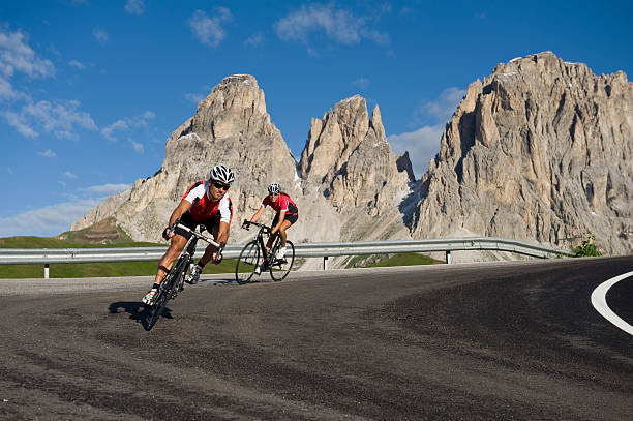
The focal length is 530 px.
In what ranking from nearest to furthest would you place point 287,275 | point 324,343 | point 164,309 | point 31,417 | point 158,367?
1. point 31,417
2. point 158,367
3. point 324,343
4. point 164,309
5. point 287,275

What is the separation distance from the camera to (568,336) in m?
5.64

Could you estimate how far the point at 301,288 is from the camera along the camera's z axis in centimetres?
1026

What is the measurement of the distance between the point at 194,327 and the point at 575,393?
3938 millimetres

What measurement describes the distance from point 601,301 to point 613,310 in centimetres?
83

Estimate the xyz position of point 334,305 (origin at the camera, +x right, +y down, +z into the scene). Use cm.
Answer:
(27, 139, 783)

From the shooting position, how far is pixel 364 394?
3469 mm

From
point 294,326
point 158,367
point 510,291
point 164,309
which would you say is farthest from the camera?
point 510,291

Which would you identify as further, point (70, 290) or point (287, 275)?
point (287, 275)

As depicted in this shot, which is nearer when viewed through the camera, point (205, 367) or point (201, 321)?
point (205, 367)

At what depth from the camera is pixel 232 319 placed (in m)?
6.57

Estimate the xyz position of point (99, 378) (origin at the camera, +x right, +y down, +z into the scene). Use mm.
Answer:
(-1513, 1170, 3730)

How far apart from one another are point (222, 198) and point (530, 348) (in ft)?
14.1

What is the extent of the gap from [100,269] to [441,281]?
16.7m

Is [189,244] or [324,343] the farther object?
[189,244]

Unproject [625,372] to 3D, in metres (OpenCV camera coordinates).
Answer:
(2.42, 1.27, 4.19)

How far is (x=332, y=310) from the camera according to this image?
7.34 meters

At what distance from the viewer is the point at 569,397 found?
3.50 meters

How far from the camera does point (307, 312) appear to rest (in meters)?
7.14

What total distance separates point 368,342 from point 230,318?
212 centimetres

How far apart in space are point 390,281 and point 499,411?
8.12 metres

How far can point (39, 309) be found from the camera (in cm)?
712

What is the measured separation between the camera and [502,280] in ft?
35.9
